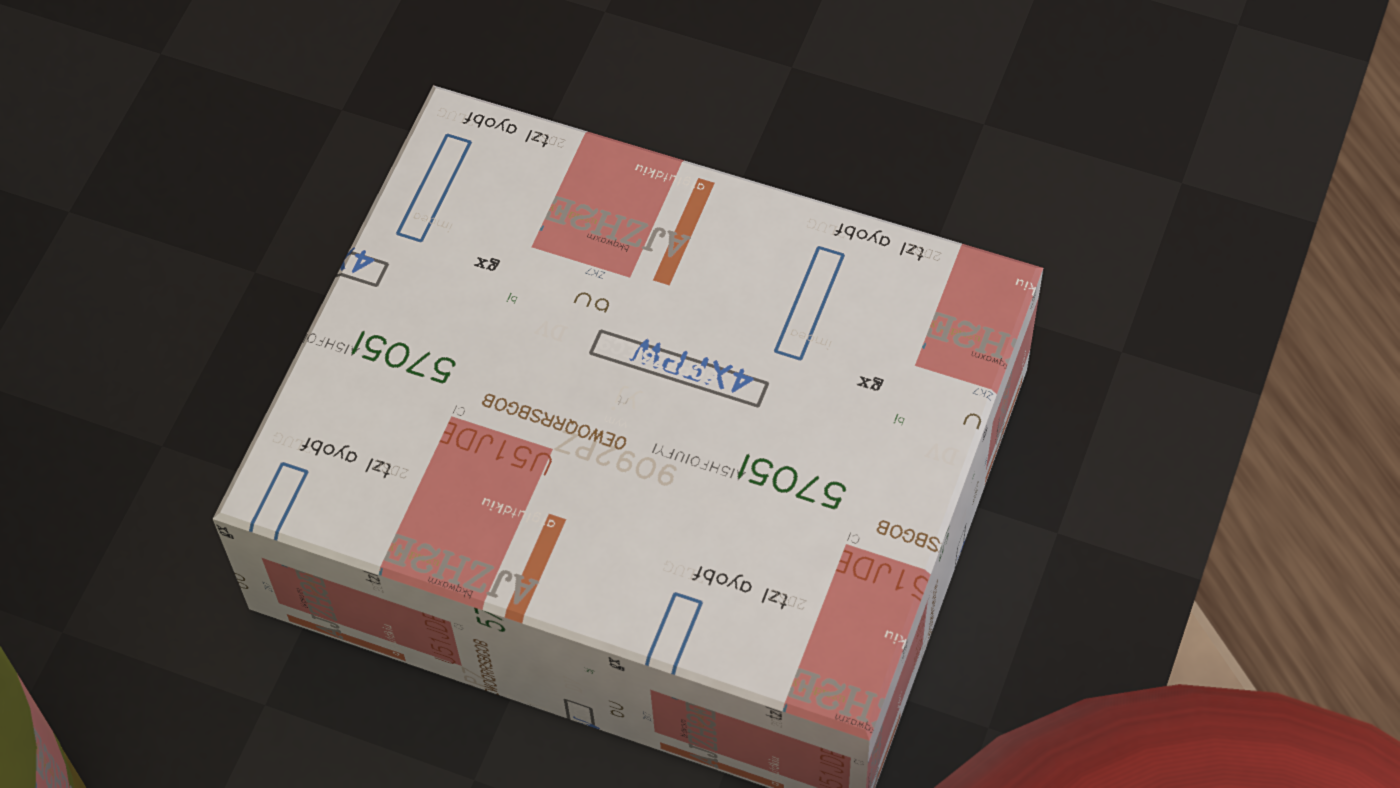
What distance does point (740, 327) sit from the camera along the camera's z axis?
344 mm

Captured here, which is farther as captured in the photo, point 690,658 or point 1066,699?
point 1066,699

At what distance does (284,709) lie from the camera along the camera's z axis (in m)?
0.35

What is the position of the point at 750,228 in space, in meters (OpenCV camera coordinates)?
(0.006, -0.021, 0.351)

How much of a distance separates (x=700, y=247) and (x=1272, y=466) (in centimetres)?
75.2

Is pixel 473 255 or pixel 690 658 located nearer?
pixel 690 658

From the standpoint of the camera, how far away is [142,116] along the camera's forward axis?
0.40 meters

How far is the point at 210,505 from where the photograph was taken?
0.37 metres

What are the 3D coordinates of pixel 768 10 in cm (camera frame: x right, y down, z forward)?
(1.0, -5.6, 40.3)

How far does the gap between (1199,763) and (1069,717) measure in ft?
0.06

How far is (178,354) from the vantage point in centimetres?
37.7

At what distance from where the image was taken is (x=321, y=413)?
0.34 meters

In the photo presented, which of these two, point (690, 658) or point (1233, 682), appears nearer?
point (690, 658)

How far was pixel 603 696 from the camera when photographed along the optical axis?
0.34m

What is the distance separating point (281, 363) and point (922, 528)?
0.10 metres

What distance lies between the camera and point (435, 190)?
35.5cm

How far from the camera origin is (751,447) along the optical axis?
336 mm

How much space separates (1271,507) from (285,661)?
75.5 cm

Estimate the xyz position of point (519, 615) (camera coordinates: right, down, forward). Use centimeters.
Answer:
(-2.1, 2.6, 32.6)

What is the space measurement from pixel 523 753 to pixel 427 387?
4.8cm

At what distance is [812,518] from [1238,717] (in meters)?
0.07
